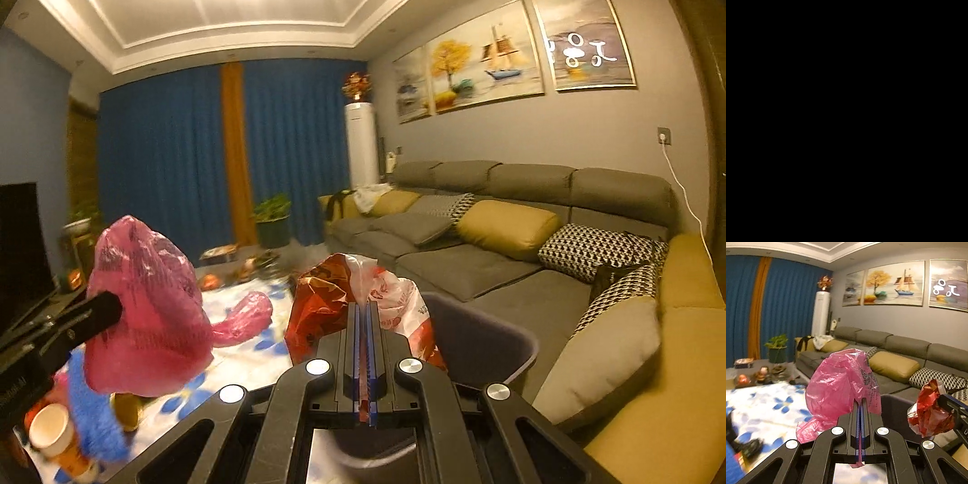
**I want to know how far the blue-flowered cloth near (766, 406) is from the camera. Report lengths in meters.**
0.43 meters

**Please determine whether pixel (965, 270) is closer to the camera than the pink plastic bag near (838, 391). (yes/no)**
no

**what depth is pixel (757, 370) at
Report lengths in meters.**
1.35 meters

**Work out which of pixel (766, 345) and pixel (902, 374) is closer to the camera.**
pixel (766, 345)

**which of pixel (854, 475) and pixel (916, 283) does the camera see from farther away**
pixel (916, 283)

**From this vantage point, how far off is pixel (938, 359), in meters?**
1.49 meters

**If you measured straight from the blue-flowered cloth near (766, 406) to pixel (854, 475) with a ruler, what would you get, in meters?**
0.36 meters

